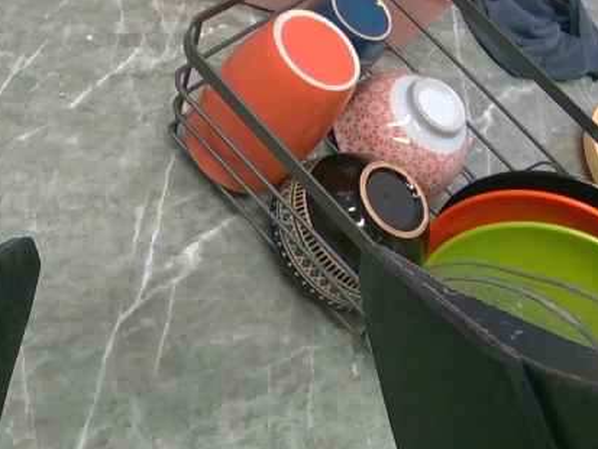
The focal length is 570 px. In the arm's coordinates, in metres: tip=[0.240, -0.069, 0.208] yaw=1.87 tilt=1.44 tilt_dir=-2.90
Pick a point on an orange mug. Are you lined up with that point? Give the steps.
Orange mug: pixel (294, 71)
Going straight down, the gripper lands at: (60, 393)
Gap right in the image ≈ 0.077 m
Gap up in the image ≈ 0.149 m
Image right, in the arm's axes = (cos(yaw), sin(yaw)) = (cos(1.87), sin(1.87)) = (-0.295, 0.956)
Image up, in the arm's axes = (-sin(yaw), cos(yaw)) = (-0.956, -0.295)
Move = gap right × image right + gap up × image up = 0.077 × (-0.295, 0.956) + 0.149 × (-0.956, -0.295) = (-0.165, 0.030) m
New position = tip + move = (0.240, -0.069) + (-0.165, 0.030) = (0.075, -0.039) m
Length of the move = √((-0.165)² + 0.030²) = 0.168 m
Lined up (within 0.02 m)? 0.168 ≥ 0.02, so no
